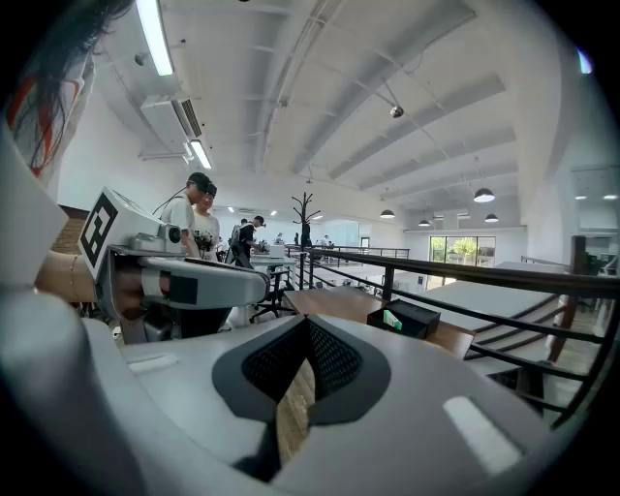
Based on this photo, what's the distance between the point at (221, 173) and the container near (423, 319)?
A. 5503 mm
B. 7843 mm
A
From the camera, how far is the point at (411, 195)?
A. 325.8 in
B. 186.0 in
B
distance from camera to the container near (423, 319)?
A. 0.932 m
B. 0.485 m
B
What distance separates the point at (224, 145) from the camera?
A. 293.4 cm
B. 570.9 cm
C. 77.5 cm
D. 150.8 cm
A
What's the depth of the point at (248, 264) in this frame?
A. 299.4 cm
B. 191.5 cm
B
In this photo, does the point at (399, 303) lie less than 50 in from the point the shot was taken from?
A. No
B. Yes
B
